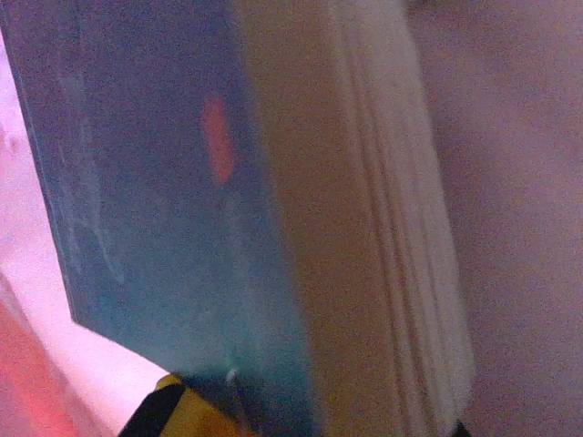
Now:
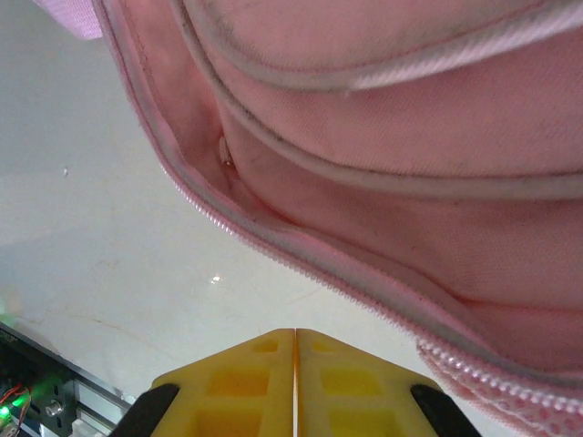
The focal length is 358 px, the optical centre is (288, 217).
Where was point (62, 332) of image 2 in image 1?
out of view
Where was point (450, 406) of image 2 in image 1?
on the gripper
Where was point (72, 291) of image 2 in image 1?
out of view
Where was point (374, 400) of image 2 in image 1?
on the gripper
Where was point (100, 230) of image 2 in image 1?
out of view
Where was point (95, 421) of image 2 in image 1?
out of view
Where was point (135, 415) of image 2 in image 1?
on the gripper
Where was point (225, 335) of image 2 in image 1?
out of view
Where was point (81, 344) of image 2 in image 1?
out of view
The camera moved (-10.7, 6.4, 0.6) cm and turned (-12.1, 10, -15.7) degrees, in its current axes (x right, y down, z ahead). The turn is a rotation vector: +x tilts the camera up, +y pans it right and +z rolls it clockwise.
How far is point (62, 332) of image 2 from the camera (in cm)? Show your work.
Same point in image 1: out of view, so can't triangulate
Estimated depth ≈ 29.6 cm
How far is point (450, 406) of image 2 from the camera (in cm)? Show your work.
Same point in image 1: it moves with the camera, so can't triangulate
Estimated depth ≈ 5.8 cm
